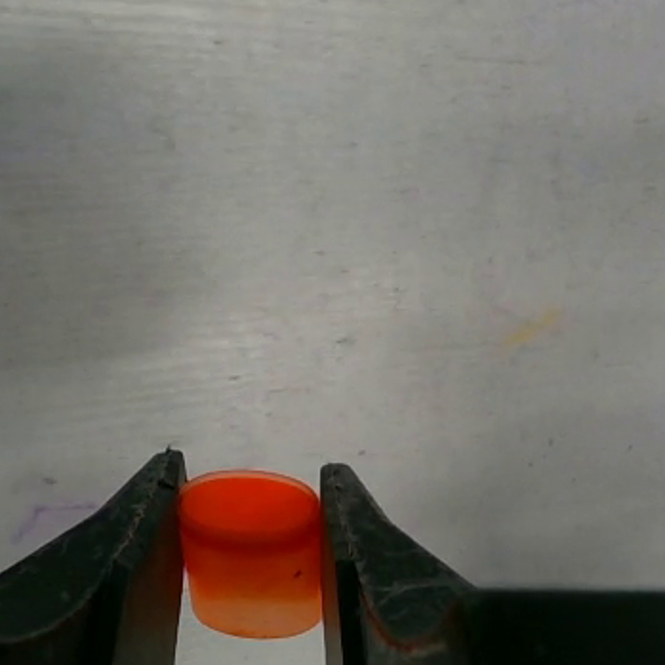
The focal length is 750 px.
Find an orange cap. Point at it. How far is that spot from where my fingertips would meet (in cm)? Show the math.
Where the fingertips would meet: at (256, 478), depth ≈ 14.9 cm
Orange cap: at (248, 524), depth ≈ 13.8 cm
Forward = object depth - fingertip depth = 13.8 - 14.9 = -1.1 cm
Right of the fingertips ≈ -0.1 cm
Down from the fingertips ≈ 0.7 cm
Straight-line distance = √(forward² + right² + down²) = √((-1.1)² + (-0.1)² + 0.7²) = 1.3 cm
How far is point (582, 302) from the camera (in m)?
0.243
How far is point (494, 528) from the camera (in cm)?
26.9
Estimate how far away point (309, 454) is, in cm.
23.7
